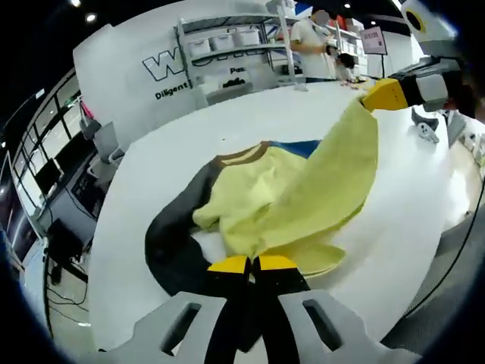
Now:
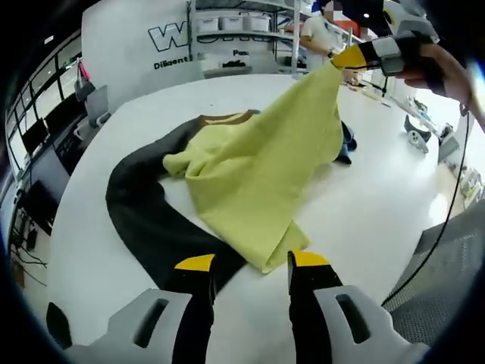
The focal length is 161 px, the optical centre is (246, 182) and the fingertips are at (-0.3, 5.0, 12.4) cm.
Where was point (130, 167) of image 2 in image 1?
[164, 229]
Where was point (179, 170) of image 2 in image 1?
[210, 224]
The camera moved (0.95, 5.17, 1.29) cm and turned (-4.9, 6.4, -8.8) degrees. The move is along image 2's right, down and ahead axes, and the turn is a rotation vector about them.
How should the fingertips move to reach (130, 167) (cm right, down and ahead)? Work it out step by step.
Match in image 1: (164, 229)
Lens distortion: too large to triangulate
Depth by eye: about 18.6 cm
Right of the camera: about -16.5 cm
Down from the camera: about -2.0 cm
From the fingertips = (right, down, depth) - fingertips = (-16.5, -2.0, 18.6) - (-0.3, 5.0, 12.4) = (-16.2, -7.0, 6.2) cm
Would the fingertips close on that exact spot? no
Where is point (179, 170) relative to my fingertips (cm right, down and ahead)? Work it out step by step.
Match in image 1: (210, 224)
Lens distortion: too large to triangulate
Depth by eye: about 22.3 cm
Right of the camera: about -9.9 cm
Down from the camera: about -1.8 cm
From the fingertips = (right, down, depth) - fingertips = (-9.9, -1.8, 22.3) - (-0.3, 5.0, 12.4) = (-9.6, -6.8, 9.9) cm
Would the fingertips close on that exact spot? no
